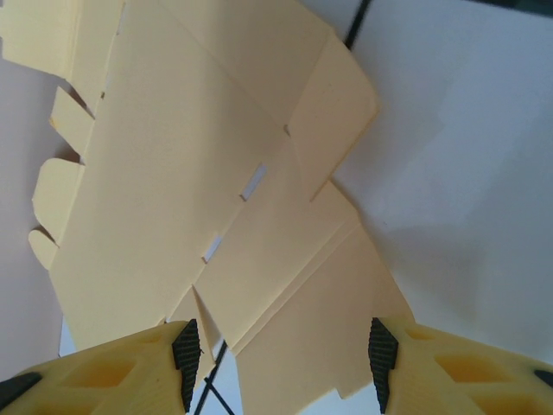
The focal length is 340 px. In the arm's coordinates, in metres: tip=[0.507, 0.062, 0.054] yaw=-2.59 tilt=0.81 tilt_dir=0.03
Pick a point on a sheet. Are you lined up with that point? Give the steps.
Sheet: at (190, 155)
Going straight down, the gripper lands at: (355, 299)
Error right in the picture ~ -0.092 m
Error up in the picture ~ 0.057 m
Picture right, in the arm's axes = (cos(yaw), sin(yaw)) = (cos(-2.59), sin(-2.59)) = (-0.852, -0.524)
Picture up, in the arm's axes = (-sin(yaw), cos(yaw)) = (0.524, -0.852)
Move = error right * picture right + error up * picture up = -0.092 * (-0.852, -0.524) + 0.057 * (0.524, -0.852) = (0.108, 0.000) m
Goal = tip + move = (0.507, 0.062) + (0.108, 0.000) = (0.615, 0.062) m
Distance to move = sqrt(0.108**2 + 0.000**2) = 0.108 m
Lined up (within 0.02 m)? 0.108 >= 0.02, so no
